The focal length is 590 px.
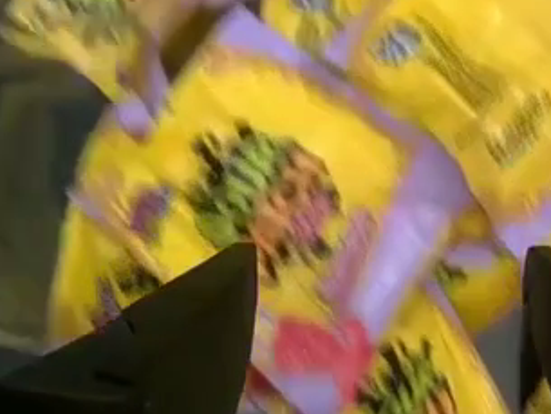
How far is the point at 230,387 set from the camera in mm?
92

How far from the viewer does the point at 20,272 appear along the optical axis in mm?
220

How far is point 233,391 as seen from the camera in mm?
94

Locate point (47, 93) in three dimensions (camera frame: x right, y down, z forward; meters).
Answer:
(-0.079, -0.040, 0.212)

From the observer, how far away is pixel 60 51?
0.192 meters

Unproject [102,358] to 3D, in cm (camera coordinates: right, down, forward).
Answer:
(-1.9, 1.6, 6.7)

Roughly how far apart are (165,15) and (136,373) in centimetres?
13.8

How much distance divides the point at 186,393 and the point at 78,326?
6.5 centimetres

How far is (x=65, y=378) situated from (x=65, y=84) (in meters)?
0.168

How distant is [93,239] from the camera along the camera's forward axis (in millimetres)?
133

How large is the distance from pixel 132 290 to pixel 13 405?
0.090 metres

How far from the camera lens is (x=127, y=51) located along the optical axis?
183 mm

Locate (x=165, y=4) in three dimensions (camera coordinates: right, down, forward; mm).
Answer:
(-33, -61, 177)

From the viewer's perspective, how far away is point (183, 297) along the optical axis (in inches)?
3.25

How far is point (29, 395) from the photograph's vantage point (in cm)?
4.4

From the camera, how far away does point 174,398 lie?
2.77 inches
